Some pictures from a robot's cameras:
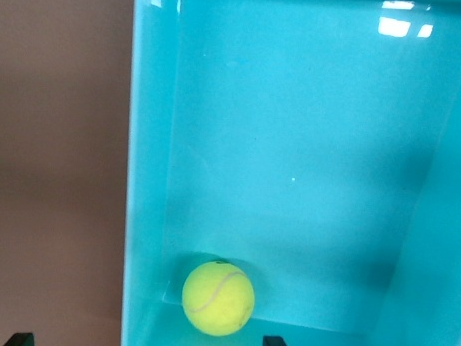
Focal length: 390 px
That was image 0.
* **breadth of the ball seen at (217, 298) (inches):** 2.5
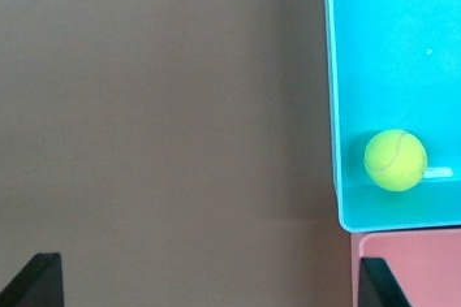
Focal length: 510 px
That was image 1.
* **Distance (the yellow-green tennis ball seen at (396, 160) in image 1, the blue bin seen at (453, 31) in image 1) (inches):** 6.3
